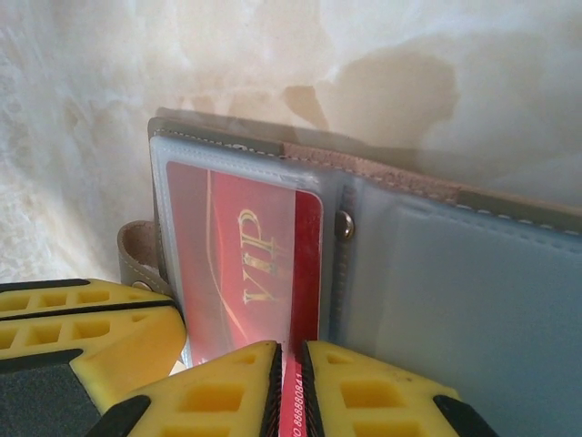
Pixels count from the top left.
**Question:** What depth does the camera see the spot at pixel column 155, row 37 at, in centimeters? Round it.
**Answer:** 11cm

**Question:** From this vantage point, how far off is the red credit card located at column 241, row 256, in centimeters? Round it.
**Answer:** 10cm

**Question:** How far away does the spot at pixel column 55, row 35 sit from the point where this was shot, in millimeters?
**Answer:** 152mm

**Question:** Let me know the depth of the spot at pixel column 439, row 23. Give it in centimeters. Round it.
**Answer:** 6cm

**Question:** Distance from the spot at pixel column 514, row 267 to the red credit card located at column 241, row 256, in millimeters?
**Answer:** 64mm

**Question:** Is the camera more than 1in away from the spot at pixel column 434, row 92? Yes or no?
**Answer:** yes

